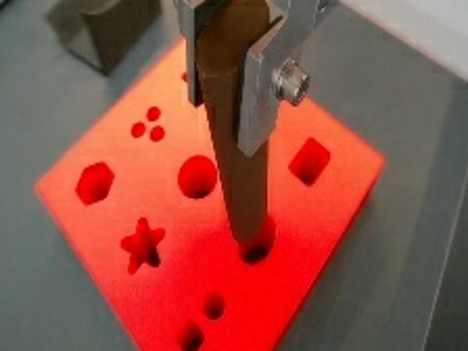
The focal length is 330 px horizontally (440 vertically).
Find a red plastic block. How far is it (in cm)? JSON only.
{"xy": [138, 199], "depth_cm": 29.1}
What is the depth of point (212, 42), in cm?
12.7
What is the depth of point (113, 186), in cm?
29.8
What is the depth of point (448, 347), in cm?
24.9
